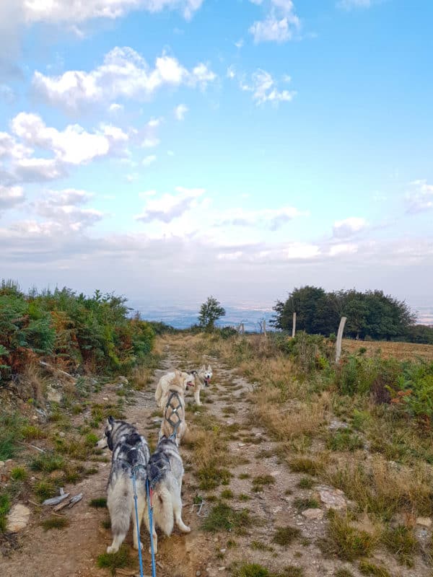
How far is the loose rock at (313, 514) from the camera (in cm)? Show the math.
Edges: (301, 514), (323, 514)
Physical size: about 29.2 cm
Size in pixels = 323 - 301 = 22 px
Focal length: about 340 px
Depth = focal length * physical size / size in pixels = 340 * 29.2 / 22 = 451.3 cm
